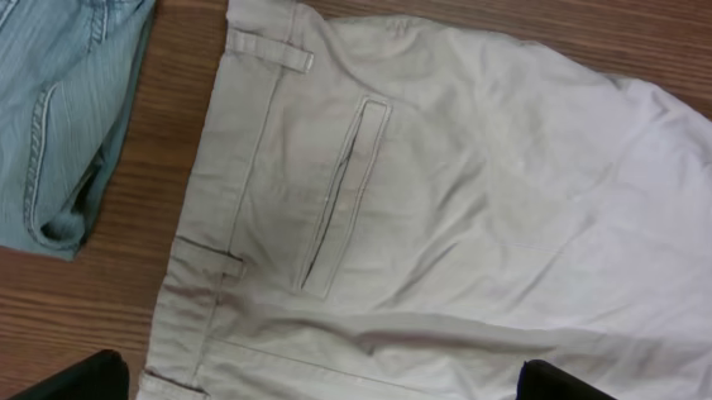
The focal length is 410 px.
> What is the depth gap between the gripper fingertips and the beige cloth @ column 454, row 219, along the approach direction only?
19.9 centimeters
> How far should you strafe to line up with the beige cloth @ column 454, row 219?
9.4 centimeters to the right
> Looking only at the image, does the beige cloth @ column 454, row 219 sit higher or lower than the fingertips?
higher
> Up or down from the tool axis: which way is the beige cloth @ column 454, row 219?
down
